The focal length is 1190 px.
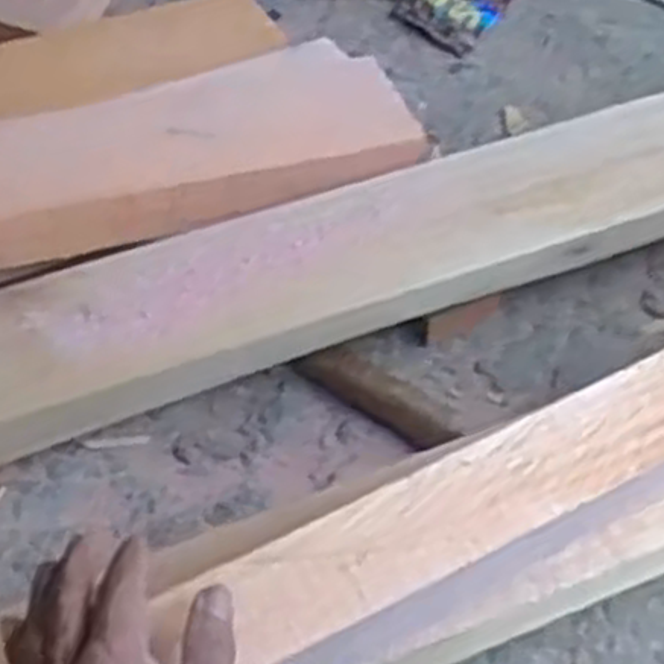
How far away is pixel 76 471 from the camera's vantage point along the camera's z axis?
0.966 m

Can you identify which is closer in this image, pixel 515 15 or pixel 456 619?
pixel 456 619

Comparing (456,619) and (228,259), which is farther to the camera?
(228,259)

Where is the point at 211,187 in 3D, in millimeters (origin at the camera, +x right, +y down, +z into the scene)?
(-99, -119, 972)

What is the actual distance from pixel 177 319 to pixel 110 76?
354 millimetres

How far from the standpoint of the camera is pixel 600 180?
3.349 ft

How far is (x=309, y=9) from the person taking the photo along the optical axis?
1300mm

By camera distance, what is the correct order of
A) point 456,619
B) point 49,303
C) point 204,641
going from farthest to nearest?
point 49,303 > point 456,619 > point 204,641

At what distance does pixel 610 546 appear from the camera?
0.779m

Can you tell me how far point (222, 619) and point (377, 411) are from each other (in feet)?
1.417

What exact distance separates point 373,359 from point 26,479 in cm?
30.9

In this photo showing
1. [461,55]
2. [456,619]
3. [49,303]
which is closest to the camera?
[456,619]

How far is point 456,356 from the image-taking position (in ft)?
3.385

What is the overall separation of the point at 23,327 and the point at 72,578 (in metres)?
0.364

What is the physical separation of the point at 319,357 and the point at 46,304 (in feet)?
0.742

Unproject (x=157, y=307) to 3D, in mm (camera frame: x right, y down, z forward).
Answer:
(-136, -19, 915)

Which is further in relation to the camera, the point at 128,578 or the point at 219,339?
the point at 219,339

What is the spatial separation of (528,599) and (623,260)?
1.296 feet

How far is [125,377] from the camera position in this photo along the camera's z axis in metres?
0.891

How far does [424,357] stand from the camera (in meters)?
1.030

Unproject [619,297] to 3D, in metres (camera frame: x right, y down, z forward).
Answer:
(0.257, -0.032, 1.090)

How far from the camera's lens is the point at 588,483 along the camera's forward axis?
0.673m

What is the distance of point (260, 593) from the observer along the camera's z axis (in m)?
0.608
